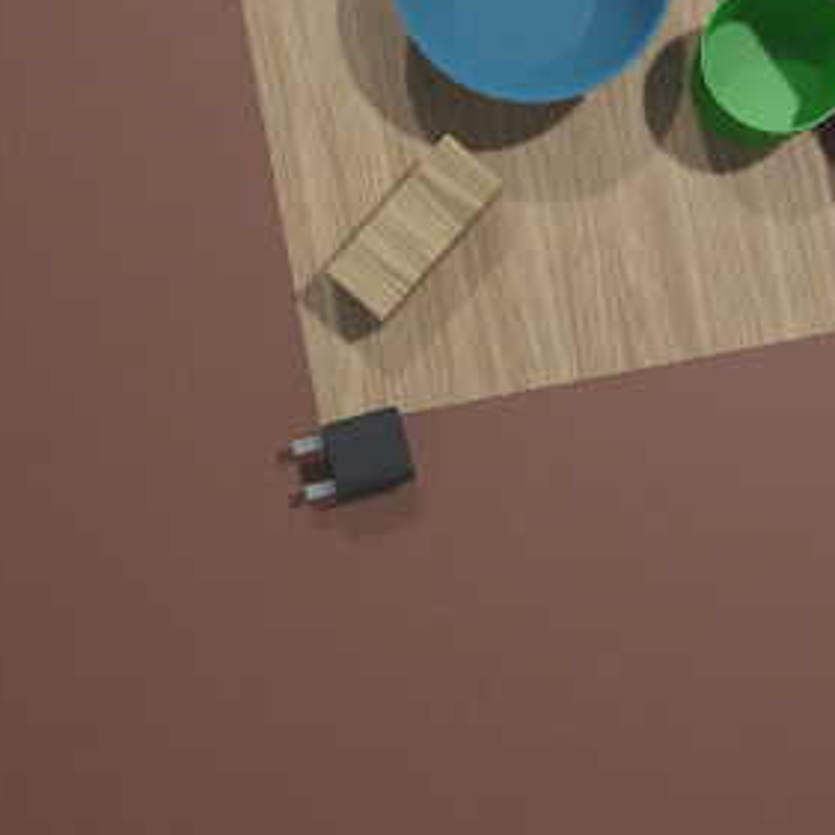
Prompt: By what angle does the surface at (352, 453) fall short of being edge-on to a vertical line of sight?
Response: 89 deg

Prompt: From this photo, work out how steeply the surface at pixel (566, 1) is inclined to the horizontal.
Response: 0 deg

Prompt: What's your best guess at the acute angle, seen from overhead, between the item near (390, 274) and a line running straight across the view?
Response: 49 deg

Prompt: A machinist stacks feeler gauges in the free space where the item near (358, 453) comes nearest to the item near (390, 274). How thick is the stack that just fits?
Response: 39 mm

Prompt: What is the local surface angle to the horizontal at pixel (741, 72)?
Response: 0 deg

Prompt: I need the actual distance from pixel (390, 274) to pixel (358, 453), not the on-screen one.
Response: 84 mm

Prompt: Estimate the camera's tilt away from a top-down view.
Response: 2 deg

